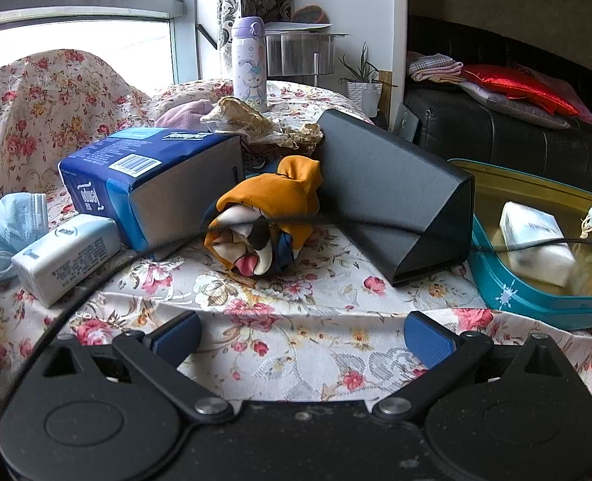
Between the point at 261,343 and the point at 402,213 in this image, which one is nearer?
the point at 261,343

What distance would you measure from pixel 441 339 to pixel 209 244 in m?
0.125

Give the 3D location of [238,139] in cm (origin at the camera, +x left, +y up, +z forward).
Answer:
(4.2, 7.2, 21.5)

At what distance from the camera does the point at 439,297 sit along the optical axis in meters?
0.162

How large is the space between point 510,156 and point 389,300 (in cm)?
104.8

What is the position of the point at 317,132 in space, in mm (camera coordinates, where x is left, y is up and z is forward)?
(-18, 90, 250)

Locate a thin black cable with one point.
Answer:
[339, 221]

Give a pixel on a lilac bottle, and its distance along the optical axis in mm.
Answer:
(249, 63), 487 mm

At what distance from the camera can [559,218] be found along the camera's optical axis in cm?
26.1

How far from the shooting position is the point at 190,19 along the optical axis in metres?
1.124

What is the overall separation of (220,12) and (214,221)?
1.112m

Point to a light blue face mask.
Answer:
[6, 223]

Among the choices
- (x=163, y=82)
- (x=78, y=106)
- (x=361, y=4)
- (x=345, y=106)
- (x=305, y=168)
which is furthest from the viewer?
(x=163, y=82)

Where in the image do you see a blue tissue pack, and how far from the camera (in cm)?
[150, 181], 16.6 cm

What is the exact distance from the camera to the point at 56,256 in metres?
0.150

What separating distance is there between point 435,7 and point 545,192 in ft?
7.709

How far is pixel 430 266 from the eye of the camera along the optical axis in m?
0.172

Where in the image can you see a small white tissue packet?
(66, 256)

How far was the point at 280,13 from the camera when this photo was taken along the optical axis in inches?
41.66

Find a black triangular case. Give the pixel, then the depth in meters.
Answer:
(389, 189), 0.181 meters

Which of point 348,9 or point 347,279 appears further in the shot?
point 348,9

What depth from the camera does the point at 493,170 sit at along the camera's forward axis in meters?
0.283

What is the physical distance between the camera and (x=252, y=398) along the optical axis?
11.6cm
